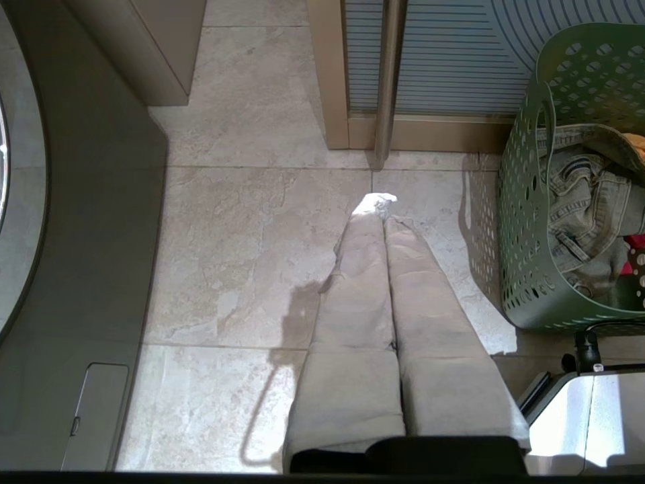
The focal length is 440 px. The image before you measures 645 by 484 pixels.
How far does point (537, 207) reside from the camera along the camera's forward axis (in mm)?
506

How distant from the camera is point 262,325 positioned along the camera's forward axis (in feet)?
2.582

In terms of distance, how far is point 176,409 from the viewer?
0.758 metres

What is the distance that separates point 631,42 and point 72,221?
28.83 inches

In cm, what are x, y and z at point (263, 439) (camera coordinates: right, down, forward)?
(-9.9, 33.5, 73.7)

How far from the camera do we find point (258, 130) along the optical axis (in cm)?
88.2

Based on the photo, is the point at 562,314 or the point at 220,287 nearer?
the point at 562,314

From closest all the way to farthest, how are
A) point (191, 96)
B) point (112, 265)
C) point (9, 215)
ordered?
point (9, 215) → point (112, 265) → point (191, 96)

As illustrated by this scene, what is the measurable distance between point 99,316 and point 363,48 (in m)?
0.527

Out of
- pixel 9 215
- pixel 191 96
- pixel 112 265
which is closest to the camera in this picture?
pixel 9 215

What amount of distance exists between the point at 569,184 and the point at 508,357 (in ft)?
1.039

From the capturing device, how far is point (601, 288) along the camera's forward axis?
64.2 centimetres

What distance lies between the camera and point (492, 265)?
78.4 centimetres

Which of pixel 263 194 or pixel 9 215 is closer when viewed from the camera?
pixel 9 215

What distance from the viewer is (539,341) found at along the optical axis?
747mm

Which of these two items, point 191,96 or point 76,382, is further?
point 191,96

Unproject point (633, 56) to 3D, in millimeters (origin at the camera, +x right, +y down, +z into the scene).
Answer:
(402, -240, 544)

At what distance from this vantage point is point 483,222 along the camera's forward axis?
0.807m

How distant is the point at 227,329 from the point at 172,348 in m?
0.103

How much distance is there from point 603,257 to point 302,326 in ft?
1.633

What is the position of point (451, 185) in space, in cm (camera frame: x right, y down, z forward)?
(24.8, -10.8, 83.0)

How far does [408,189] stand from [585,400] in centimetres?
48.3

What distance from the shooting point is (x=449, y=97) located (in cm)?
67.6
